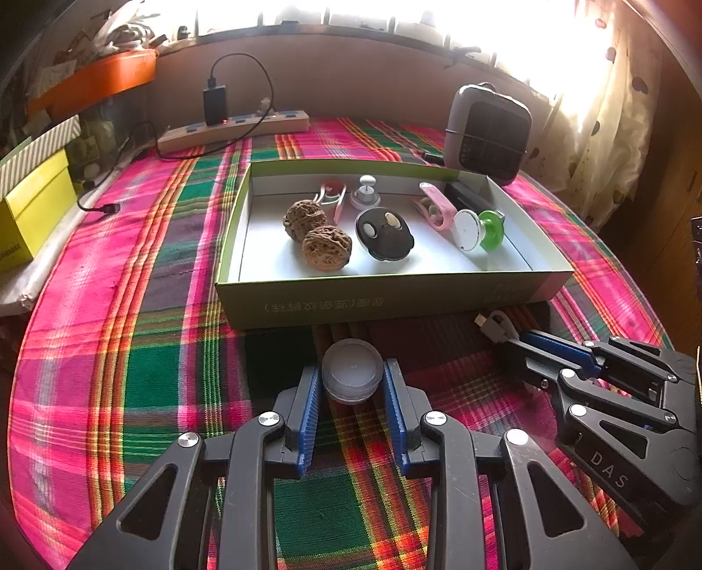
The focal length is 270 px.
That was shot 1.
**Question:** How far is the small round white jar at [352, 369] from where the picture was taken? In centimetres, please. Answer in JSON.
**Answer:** {"value_cm": 11.2}

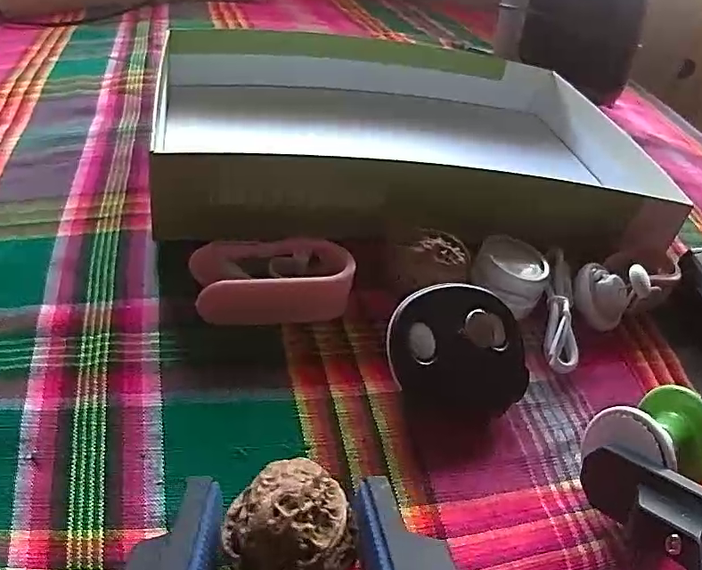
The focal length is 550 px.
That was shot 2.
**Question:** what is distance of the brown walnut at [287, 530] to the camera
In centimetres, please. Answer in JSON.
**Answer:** {"value_cm": 9.4}

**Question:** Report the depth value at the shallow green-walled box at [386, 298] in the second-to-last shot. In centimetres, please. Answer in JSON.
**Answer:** {"value_cm": 13.5}

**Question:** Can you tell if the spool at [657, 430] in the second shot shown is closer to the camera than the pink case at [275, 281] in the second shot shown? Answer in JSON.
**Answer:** {"value": true}

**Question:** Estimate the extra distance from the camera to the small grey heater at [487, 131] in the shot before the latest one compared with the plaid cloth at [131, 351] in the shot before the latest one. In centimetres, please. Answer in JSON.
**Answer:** {"value_cm": 14.4}

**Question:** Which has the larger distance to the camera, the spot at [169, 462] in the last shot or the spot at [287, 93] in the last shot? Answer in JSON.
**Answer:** {"value": "spot at [287, 93] in the last shot"}

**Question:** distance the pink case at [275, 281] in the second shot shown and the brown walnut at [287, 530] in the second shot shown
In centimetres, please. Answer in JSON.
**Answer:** {"value_cm": 7.8}

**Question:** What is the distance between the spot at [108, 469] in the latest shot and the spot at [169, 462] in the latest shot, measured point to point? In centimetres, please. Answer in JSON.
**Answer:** {"value_cm": 1.6}

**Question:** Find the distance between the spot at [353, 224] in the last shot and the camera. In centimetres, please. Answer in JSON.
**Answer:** {"value_cm": 19.4}

